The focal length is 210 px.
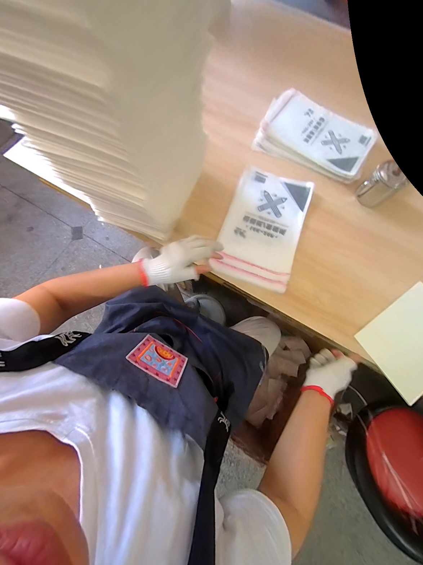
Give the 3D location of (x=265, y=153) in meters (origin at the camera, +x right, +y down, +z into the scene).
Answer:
(0.169, -0.407, 0.649)

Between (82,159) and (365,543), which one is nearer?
(82,159)

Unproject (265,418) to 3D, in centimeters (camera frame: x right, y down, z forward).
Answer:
(27.7, 69.8, 105.7)

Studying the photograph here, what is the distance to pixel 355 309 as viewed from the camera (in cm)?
52.9

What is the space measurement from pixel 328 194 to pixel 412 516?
976 millimetres

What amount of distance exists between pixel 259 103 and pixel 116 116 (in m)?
0.711

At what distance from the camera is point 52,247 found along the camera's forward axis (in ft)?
4.478

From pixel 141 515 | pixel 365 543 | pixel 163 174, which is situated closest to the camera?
pixel 141 515

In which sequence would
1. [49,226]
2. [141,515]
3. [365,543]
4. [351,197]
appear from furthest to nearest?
1. [49,226]
2. [365,543]
3. [351,197]
4. [141,515]

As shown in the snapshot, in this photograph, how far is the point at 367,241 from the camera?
1.967 feet

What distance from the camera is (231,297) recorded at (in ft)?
4.328

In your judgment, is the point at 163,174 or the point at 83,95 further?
the point at 163,174

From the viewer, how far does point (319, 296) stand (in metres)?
0.537

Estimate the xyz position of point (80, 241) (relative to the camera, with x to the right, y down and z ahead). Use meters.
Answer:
(-0.897, -0.282, 1.404)

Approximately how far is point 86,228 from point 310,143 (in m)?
1.427

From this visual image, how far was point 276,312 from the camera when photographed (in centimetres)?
54.1

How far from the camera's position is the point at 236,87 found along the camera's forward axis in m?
0.667

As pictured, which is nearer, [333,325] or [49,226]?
[333,325]

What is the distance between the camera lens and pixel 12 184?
1.485 meters

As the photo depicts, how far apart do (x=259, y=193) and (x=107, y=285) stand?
0.481 meters

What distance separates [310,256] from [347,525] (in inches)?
58.63

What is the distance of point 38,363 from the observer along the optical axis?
0.209 metres
